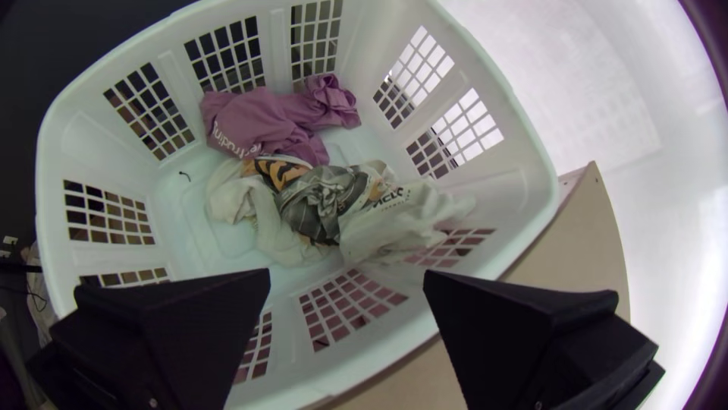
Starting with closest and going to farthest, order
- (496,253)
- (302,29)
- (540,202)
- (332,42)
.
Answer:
1. (496,253)
2. (540,202)
3. (302,29)
4. (332,42)

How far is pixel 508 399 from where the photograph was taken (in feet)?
0.154

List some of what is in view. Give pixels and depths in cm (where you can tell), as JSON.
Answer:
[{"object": "white cloth", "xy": [397, 228]}, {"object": "grey cloth", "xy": [323, 199], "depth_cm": 33.0}, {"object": "purple shirt", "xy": [265, 121], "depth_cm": 36.9}]

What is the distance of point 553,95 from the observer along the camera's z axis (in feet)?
1.008

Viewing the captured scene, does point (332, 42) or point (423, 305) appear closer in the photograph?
point (423, 305)

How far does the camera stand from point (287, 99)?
1.332ft

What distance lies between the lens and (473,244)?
0.242 meters

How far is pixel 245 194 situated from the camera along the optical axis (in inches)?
15.19

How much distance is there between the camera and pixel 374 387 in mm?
163

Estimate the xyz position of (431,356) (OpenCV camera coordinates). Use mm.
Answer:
(67, 114, 174)

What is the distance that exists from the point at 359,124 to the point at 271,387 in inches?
17.75

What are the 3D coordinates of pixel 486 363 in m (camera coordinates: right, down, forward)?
(0.042, 0.046, 0.060)

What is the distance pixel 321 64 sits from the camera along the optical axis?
0.398 metres

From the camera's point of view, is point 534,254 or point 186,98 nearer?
point 534,254

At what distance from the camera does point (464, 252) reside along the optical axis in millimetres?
243

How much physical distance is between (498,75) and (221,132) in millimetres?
400

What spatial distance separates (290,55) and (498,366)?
0.427 metres
